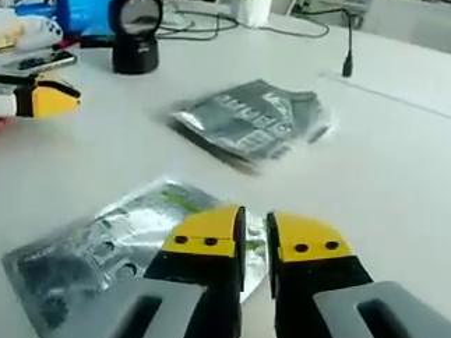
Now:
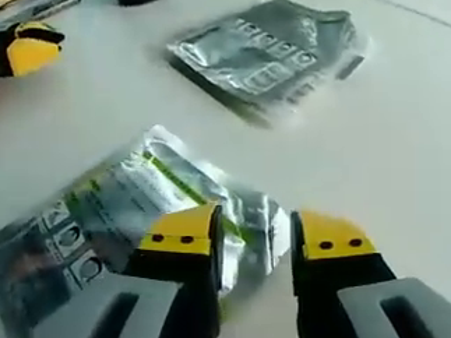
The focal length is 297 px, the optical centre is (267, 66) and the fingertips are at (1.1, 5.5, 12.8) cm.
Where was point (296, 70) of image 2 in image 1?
[276, 136]
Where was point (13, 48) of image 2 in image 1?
[37, 93]
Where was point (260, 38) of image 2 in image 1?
[246, 112]
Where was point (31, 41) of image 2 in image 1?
[53, 91]
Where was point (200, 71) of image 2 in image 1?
[199, 133]
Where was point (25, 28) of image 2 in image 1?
[45, 79]
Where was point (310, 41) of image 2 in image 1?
[286, 115]
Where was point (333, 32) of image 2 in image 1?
[303, 109]
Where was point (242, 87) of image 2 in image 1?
[235, 146]
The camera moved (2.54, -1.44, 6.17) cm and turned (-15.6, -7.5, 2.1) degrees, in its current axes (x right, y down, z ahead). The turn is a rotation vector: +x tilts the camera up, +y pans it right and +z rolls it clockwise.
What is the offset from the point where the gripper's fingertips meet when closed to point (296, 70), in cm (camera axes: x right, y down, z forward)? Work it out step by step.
Same point in image 1: (276, 136)
Lens distortion: small
With the camera's turn undone = (276, 136) rotated by (15.6, 7.5, -2.1) degrees = (316, 53)
Shift in x = 316 - 296 = 20 px
Pixels from centre = 316 - 267 = 49 px
Depth = (focal length × move right - pixels from centre × move ahead) / shift = (297 × 2.54 - 49 × 6.17) / 20 = (754.38 - 302.33) / 20 = 452.05 / 20 = 22.6 cm
Right of the camera = (x - centre x) × depth / focal length = (296 - 267) × 22.6 / 297 = 2.2 cm
Down from the camera = (y - centre y) × depth / focal length = (70 - 66) × 22.6 / 297 = 0.3 cm
From the fingertips = (right, down, depth) - fingertips = (2.2, 0.3, 22.6) - (1.1, 5.5, 12.8) = (1.1, -5.2, 9.8) cm
Between the fingers? no
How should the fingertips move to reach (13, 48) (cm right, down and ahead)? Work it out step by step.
Same point in image 1: (37, 93)
Lens distortion: too large to triangulate
Depth ≈ 18.0 cm
Right of the camera ≈ -21.4 cm
Down from the camera ≈ -1.6 cm
From the fingertips = (right, down, depth) - fingertips = (-21.4, -1.6, 18.0) - (1.1, 5.5, 12.8) = (-22.5, -7.1, 5.2) cm
Between the fingers? no
